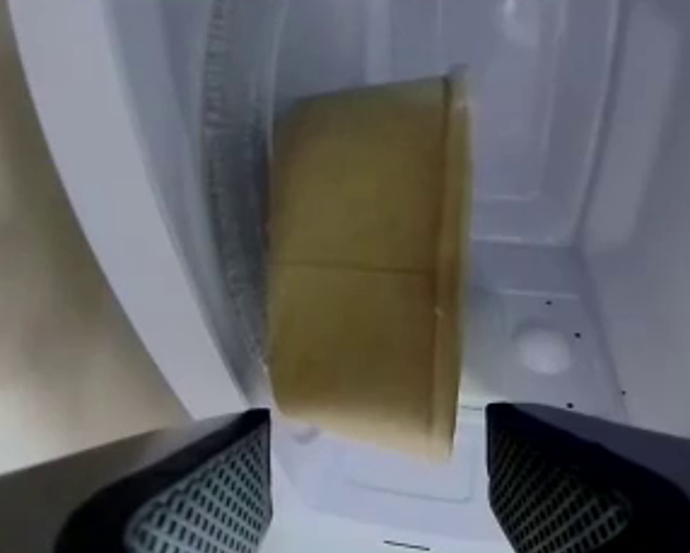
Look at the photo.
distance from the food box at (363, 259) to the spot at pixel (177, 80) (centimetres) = 5.4
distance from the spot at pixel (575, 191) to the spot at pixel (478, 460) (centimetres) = 23.7
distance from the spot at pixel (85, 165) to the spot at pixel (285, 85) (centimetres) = 6.0
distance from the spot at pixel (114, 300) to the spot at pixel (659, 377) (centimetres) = 27.3
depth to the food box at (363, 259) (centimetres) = 7.9
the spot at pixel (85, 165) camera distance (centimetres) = 6.5
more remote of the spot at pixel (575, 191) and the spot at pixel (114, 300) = spot at pixel (575, 191)
